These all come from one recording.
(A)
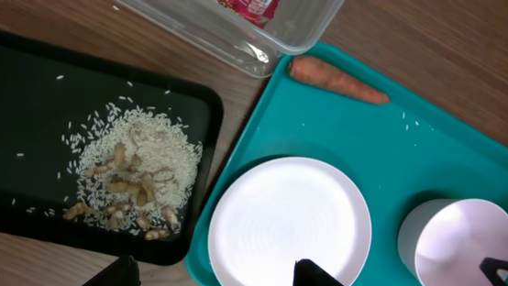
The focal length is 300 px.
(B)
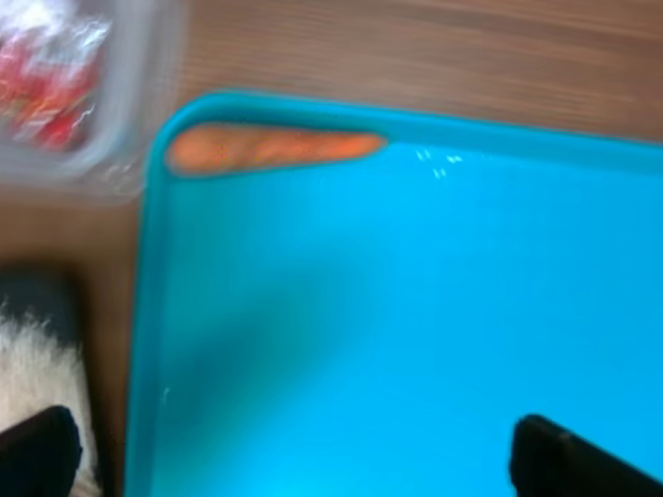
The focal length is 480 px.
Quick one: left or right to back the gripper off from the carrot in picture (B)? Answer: right
